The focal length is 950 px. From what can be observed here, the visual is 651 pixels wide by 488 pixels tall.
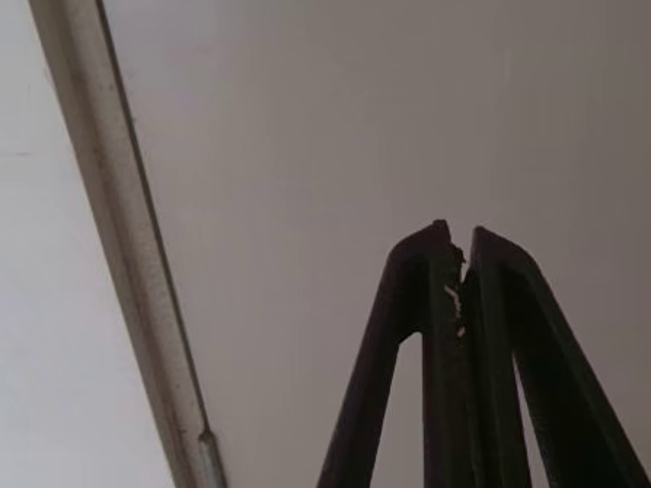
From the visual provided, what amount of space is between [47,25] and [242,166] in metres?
0.229

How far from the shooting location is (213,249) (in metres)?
1.046

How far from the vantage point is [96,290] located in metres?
1.048

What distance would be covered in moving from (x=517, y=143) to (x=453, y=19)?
148 millimetres

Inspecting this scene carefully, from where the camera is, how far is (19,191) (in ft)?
3.226

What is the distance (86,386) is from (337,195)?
40.5cm

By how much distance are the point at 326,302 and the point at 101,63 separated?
1.181ft

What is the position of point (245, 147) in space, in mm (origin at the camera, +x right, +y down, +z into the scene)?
(-77, -95, 959)

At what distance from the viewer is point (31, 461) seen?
4.076 ft

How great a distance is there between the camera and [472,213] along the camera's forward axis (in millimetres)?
950

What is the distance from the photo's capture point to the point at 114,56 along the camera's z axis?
0.907m

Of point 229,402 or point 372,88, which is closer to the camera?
point 372,88

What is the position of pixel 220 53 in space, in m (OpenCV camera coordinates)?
(-0.095, -0.176, 0.896)

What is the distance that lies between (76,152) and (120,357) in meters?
0.289

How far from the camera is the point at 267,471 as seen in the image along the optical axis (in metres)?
1.291

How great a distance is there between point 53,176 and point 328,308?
0.333 m

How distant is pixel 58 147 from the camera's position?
3.091ft

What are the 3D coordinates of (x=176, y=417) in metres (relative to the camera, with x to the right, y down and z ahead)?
(-0.188, 0.223, 1.214)

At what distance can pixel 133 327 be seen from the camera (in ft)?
3.547
